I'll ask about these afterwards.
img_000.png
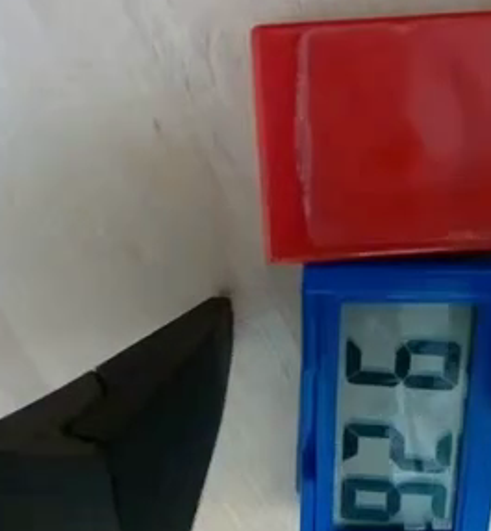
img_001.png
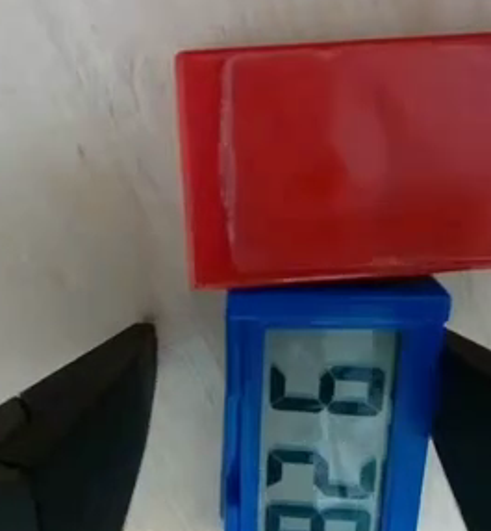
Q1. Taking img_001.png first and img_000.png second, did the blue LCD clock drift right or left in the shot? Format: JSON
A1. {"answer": "right"}

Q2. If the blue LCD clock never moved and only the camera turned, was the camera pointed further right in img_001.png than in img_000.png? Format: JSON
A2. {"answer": "yes"}

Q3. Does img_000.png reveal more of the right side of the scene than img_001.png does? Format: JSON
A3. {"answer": "no"}

